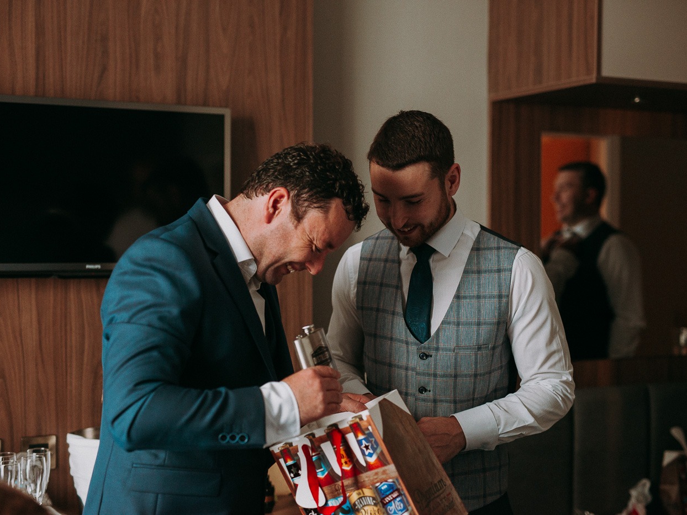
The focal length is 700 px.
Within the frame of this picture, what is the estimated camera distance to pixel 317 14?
2.62 meters

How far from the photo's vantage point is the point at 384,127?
1497 millimetres

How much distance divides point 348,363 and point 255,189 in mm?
689

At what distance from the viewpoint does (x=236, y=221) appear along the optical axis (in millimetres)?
1194

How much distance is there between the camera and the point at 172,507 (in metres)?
1.08

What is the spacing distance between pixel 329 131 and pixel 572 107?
1.08 m

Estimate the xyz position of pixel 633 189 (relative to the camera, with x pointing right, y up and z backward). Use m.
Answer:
(1.26, 0.30, -3.06)

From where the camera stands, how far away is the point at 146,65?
2.21 m

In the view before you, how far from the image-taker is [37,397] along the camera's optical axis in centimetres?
212

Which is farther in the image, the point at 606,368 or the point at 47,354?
the point at 606,368

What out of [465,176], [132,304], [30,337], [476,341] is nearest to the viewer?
[132,304]

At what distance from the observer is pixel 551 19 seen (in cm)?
262

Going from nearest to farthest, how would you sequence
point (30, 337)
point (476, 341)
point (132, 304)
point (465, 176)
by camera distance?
point (132, 304), point (476, 341), point (30, 337), point (465, 176)

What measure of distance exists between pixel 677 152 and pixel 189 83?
2.18 metres

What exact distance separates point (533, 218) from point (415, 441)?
198cm

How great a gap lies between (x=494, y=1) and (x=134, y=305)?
237cm

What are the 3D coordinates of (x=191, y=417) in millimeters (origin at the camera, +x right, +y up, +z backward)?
(-205, -216, -946)

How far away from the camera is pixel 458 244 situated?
5.13 feet

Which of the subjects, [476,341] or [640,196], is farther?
[640,196]

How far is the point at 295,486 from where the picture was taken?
3.62 ft

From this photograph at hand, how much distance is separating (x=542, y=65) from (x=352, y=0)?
2.50 feet

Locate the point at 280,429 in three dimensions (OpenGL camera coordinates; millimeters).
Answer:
(-90, -248, -1011)
